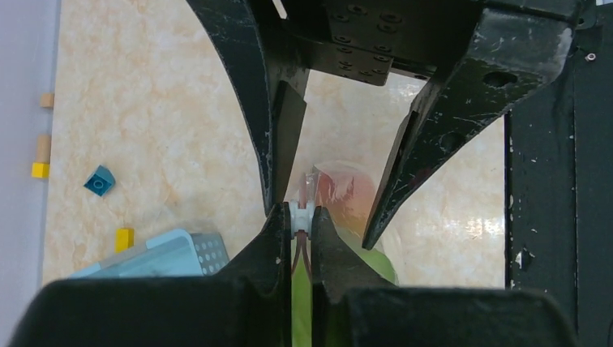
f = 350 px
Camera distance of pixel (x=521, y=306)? approx. 3 cm
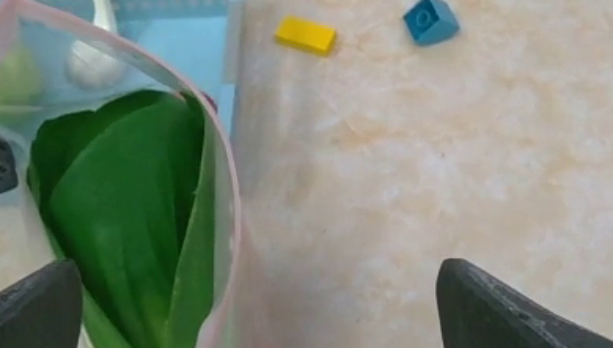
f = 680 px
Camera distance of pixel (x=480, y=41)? approx. 60 cm
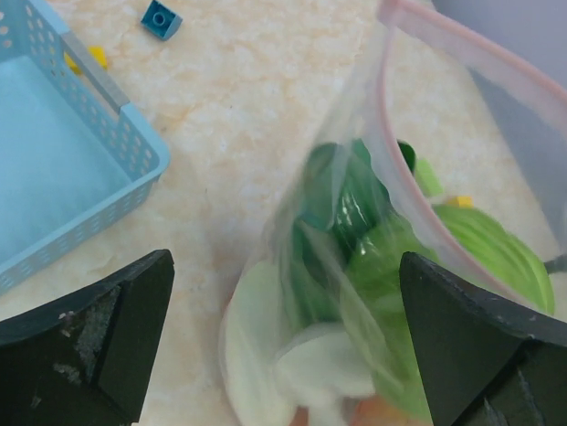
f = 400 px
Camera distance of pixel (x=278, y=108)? approx. 50 cm
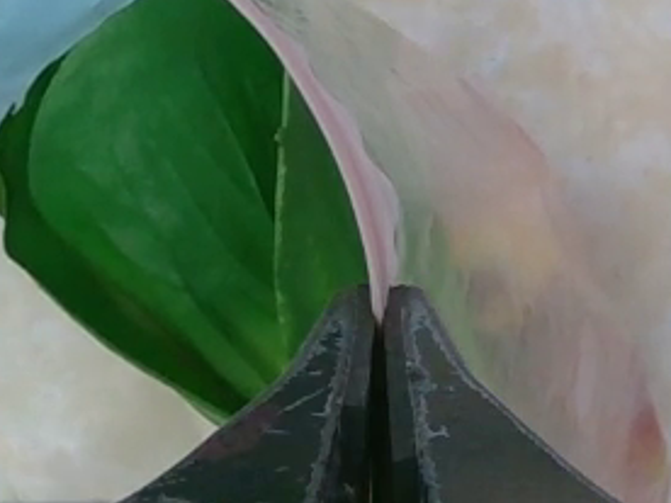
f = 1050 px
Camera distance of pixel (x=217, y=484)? approx. 8 cm
